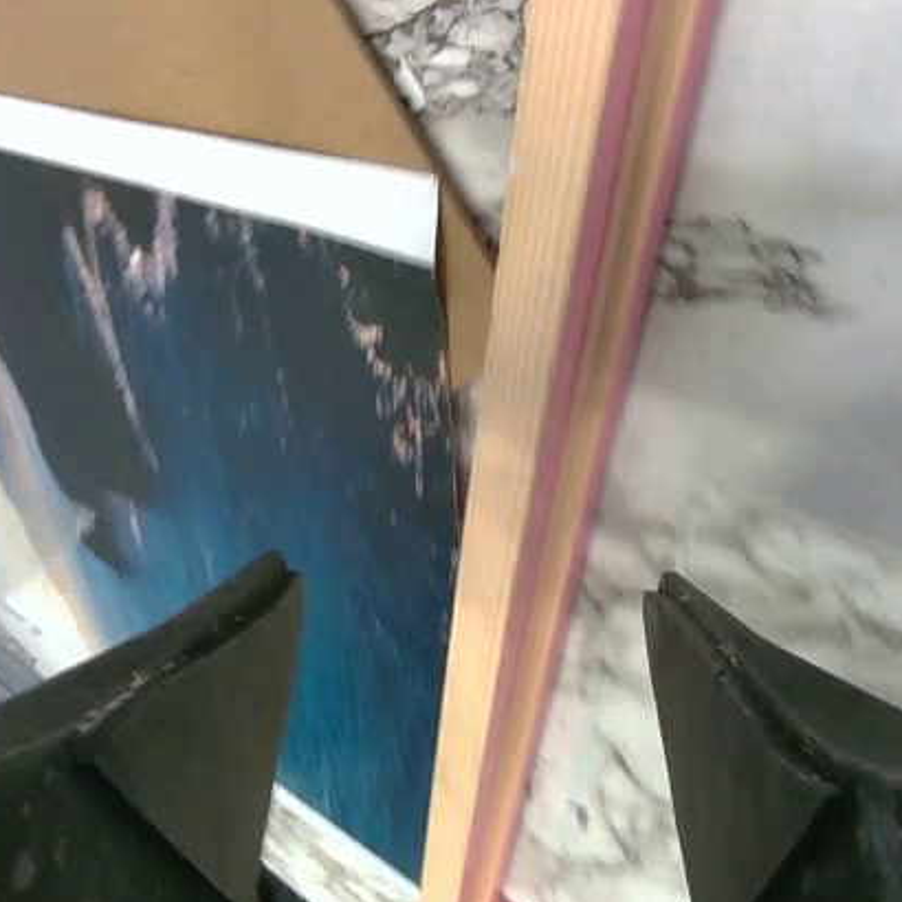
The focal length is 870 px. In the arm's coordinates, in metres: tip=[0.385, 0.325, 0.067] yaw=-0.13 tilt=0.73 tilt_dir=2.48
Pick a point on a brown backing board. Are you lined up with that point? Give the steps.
Brown backing board: at (207, 38)
Where the gripper would land if lowered straight down: (618, 479)
Error right in the picture ≈ -0.104 m
Error up in the picture ≈ 0.082 m
Picture right, in the arm's axes = (cos(yaw), sin(yaw)) = (cos(-0.13), sin(-0.13)) = (0.992, -0.130)
Picture up, in the arm's axes = (-sin(yaw), cos(yaw)) = (0.130, 0.992)
Move = error right × picture right + error up × picture up = -0.104 × (0.992, -0.130) + 0.082 × (0.130, 0.992) = (-0.093, 0.095) m
Goal = tip + move = (0.385, 0.325) + (-0.093, 0.095) = (0.292, 0.420) m
Distance to move = √((-0.093)² + 0.095²) = 0.133 m
Lined up (within 0.02 m)? 0.133 ≥ 0.02, so no
